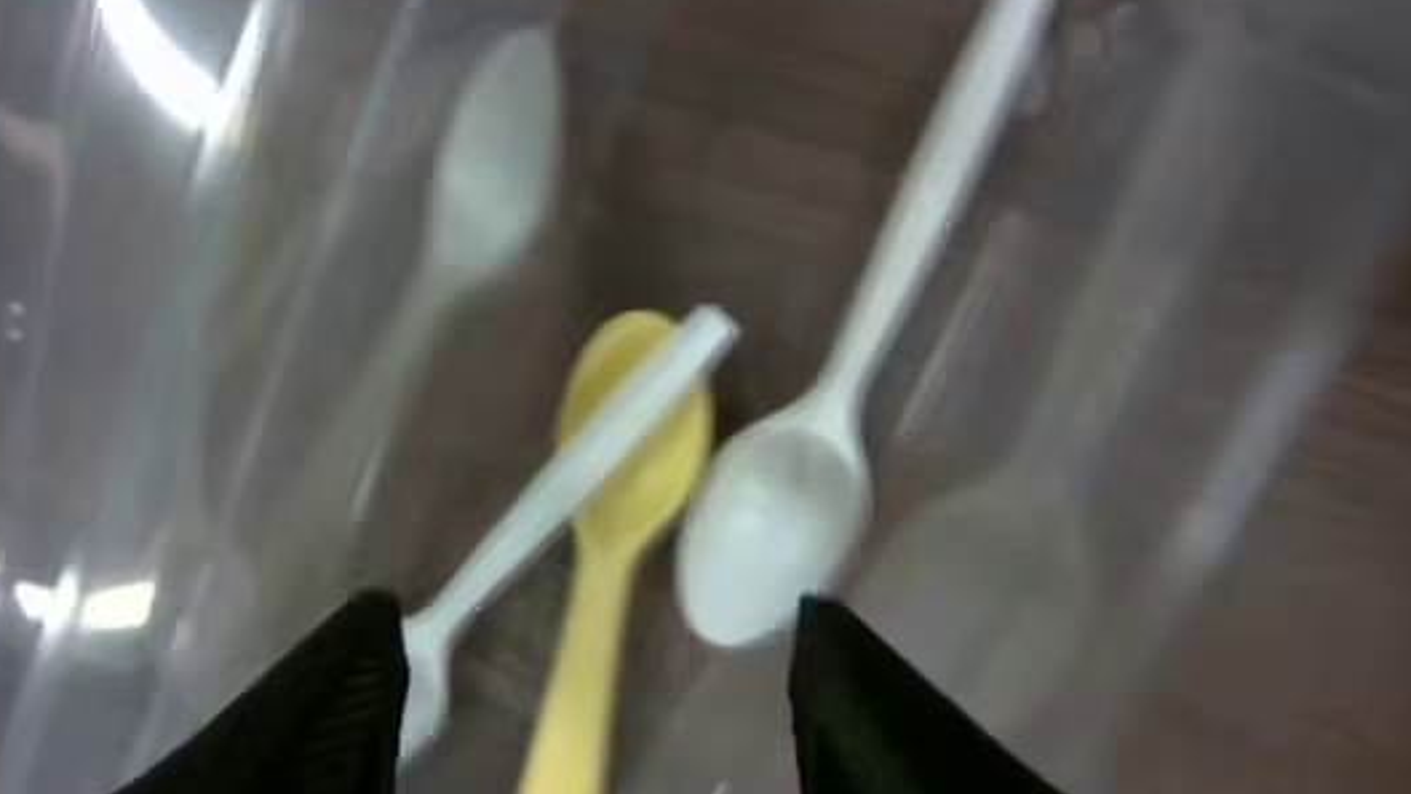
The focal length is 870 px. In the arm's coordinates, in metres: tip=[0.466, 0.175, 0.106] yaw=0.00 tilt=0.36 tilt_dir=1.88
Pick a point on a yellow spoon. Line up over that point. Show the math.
Yellow spoon: pixel (618, 479)
Going straight down, the gripper lands at: (649, 432)
Gap right in the picture ≈ -0.007 m
Gap up in the picture ≈ -0.012 m
Picture right, in the arm's axes = (cos(yaw), sin(yaw)) = (cos(0.00), sin(0.00)) = (1.000, 0.000)
Picture up, in the arm's axes = (-sin(yaw), cos(yaw)) = (0.000, 1.000)
Move = gap right · picture right + gap up · picture up = -0.007 · (1.000, 0.000) + (-0.012) · (0.000, 1.000) = (-0.007, -0.012) m
Goal = tip + move = (0.466, 0.175) + (-0.007, -0.012) = (0.459, 0.163) m
Length of the move = √((-0.007)² + (-0.012)²) = 0.014 m
Lined up before the move (within 0.02 m)? 0.014 < 0.02, so yes
